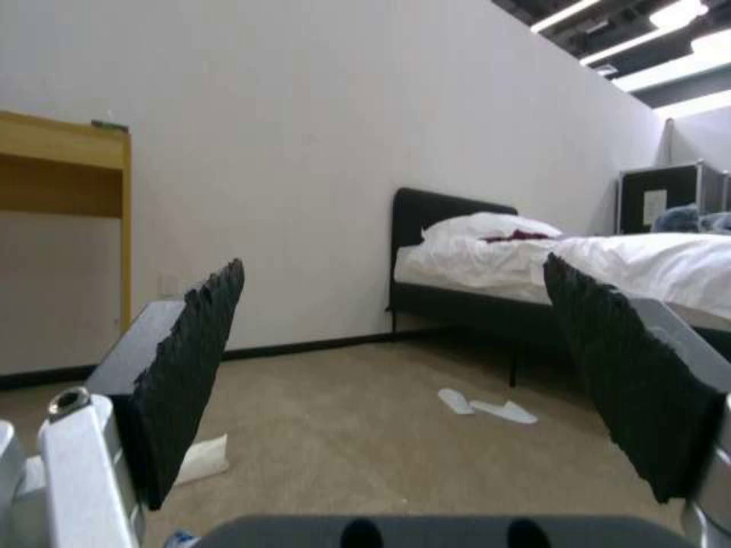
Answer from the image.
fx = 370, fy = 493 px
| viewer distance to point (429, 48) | 9 ft |
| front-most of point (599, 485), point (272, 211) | point (599, 485) |
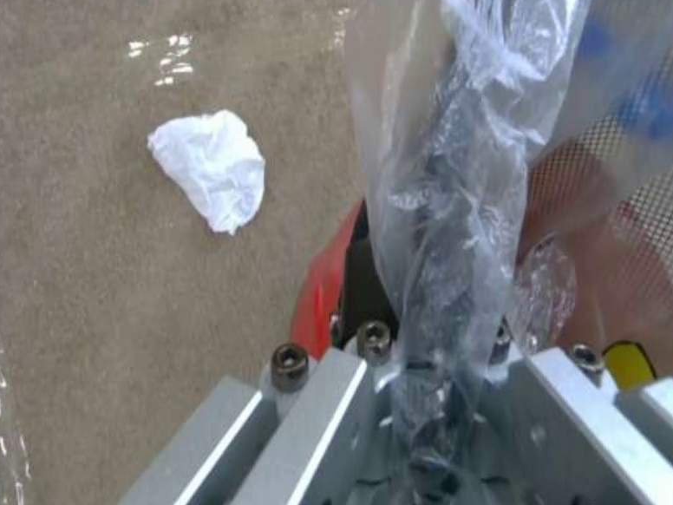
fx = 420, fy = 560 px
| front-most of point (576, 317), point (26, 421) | point (576, 317) |
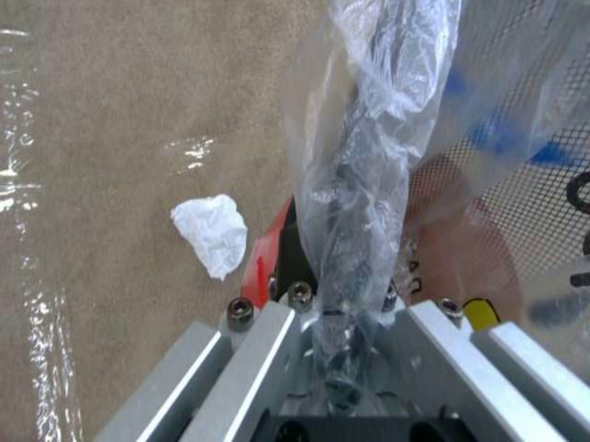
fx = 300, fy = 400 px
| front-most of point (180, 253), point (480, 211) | point (480, 211) |
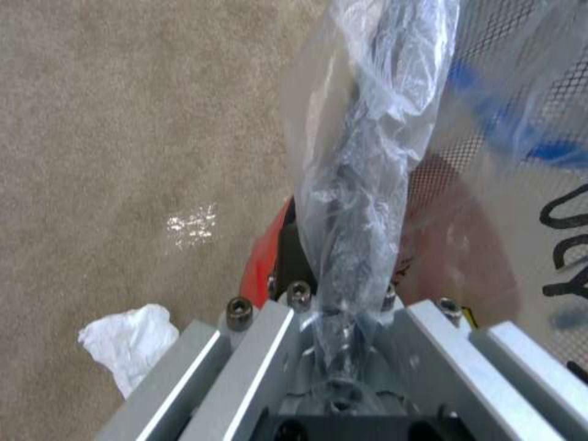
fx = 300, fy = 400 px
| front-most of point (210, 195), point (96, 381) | point (96, 381) |
